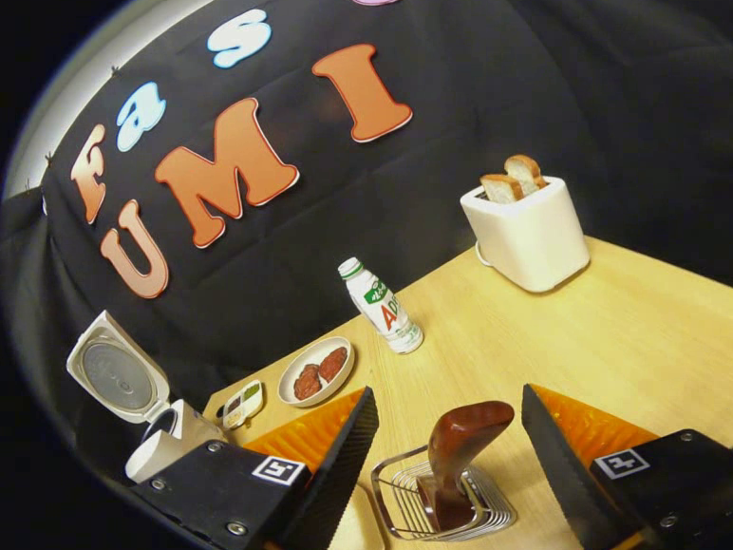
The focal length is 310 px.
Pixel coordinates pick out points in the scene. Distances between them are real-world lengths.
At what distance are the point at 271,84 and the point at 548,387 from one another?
896 mm

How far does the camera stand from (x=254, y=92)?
61.5 cm

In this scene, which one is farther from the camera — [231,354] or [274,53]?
[231,354]

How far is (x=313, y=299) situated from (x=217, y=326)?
13.98 inches

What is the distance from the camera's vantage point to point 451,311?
1.682 feet

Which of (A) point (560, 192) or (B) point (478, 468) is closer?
(B) point (478, 468)

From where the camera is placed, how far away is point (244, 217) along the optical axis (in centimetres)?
73.2

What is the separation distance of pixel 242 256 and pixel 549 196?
72.7cm

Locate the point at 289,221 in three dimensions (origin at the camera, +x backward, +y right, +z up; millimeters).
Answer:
(-740, -200, 145)

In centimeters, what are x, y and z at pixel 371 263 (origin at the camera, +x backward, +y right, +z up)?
(-78.0, 1.3, 3.3)

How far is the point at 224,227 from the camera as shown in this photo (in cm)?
73.9

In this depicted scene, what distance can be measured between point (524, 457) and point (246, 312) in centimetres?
80.1

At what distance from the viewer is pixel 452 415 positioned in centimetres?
10.7

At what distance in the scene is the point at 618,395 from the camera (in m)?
0.19

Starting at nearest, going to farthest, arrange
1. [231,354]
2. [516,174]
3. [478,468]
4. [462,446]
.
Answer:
1. [462,446]
2. [478,468]
3. [516,174]
4. [231,354]

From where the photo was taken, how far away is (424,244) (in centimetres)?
76.7

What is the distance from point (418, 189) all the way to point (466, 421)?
697 mm

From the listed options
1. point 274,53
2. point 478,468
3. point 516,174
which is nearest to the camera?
point 478,468

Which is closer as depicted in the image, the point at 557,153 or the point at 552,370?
the point at 552,370

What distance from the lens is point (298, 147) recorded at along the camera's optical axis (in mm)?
675

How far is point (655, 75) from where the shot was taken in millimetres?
281

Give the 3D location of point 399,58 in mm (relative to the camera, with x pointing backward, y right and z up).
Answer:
(-603, 38, 636)

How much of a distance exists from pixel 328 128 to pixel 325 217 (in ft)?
0.81
